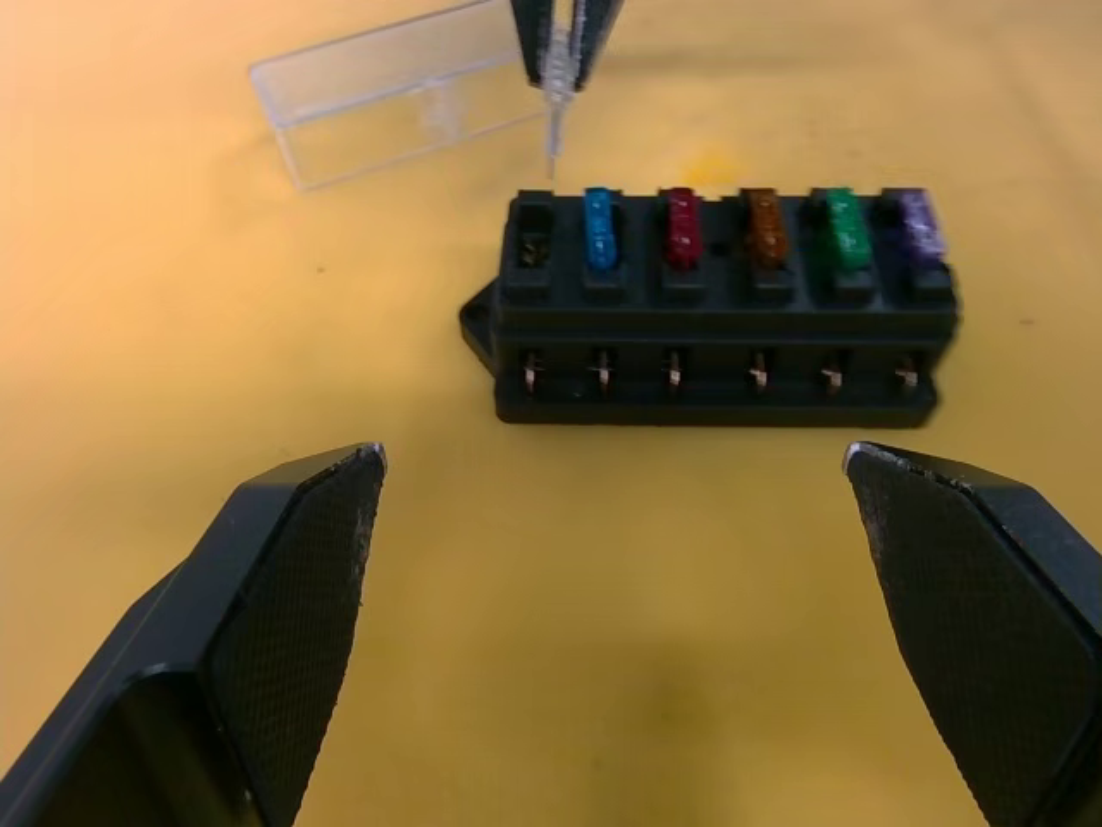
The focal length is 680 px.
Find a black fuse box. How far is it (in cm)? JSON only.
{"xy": [804, 309], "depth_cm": 13.7}
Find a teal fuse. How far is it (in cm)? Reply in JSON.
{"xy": [851, 245], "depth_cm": 13.8}
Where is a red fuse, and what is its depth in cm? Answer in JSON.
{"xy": [682, 242], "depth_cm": 14.0}
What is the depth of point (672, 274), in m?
0.140
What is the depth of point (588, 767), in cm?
9.9
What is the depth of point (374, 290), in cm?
17.4
